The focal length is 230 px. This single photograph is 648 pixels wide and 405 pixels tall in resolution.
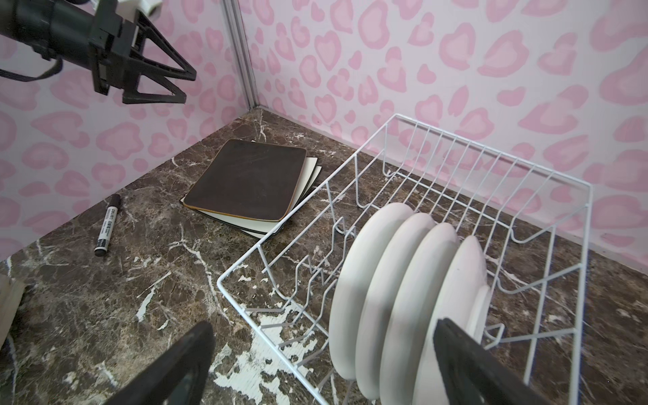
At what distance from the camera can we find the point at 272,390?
292mm

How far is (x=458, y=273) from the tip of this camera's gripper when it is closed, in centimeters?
15.3

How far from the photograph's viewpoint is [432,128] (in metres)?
0.490

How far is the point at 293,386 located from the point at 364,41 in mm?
580

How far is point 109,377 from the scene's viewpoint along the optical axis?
30.0cm

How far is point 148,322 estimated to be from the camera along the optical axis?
342 millimetres

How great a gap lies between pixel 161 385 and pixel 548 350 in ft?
1.518

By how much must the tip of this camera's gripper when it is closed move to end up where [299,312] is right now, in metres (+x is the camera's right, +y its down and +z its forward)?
(-0.034, 0.107, 0.255)

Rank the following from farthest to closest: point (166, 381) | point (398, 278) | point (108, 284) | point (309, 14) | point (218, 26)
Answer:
point (218, 26)
point (309, 14)
point (108, 284)
point (398, 278)
point (166, 381)

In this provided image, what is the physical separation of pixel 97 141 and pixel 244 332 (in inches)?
20.51

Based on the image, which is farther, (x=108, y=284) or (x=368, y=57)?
(x=368, y=57)

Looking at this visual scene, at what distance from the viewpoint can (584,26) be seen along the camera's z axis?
0.300m

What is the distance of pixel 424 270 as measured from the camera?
0.196m

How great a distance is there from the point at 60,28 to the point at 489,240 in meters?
0.661

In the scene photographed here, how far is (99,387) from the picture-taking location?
29.4 cm

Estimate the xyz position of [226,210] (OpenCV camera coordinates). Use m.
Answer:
(-0.177, 0.012, 0.419)

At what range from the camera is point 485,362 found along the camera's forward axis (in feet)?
0.214

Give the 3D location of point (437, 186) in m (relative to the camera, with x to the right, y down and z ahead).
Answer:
(0.262, -0.035, 0.512)

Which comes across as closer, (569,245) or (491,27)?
(491,27)

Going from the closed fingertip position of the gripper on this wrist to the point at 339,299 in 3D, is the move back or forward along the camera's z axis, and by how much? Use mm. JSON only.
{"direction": "forward", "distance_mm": 108}

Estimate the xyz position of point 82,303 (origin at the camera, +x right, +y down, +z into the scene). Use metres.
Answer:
(-0.383, 0.150, 0.360)

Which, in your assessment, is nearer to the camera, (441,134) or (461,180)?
(441,134)

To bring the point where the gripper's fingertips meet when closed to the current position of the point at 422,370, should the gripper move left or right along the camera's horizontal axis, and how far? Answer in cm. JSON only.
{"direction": "right", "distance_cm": 7.9}

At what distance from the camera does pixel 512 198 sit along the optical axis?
1.545 ft

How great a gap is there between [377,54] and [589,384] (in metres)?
0.586

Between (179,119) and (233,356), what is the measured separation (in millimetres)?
583

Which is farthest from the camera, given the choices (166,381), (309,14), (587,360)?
(309,14)
